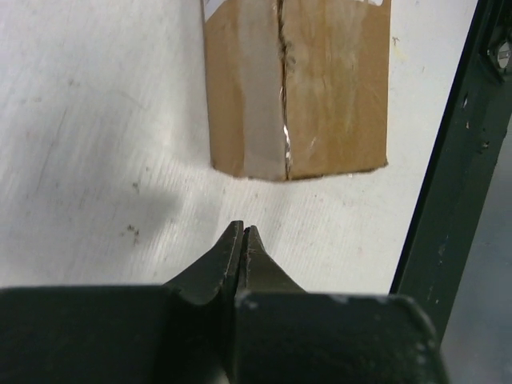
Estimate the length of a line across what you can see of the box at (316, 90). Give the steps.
Actual size ≈ 9.7 cm
Edges: (207, 90), (387, 90)
Size in pixels = 387 − 207 = 180 px
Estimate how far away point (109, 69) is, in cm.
15.5
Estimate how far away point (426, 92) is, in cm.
30.5
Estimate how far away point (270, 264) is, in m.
0.10
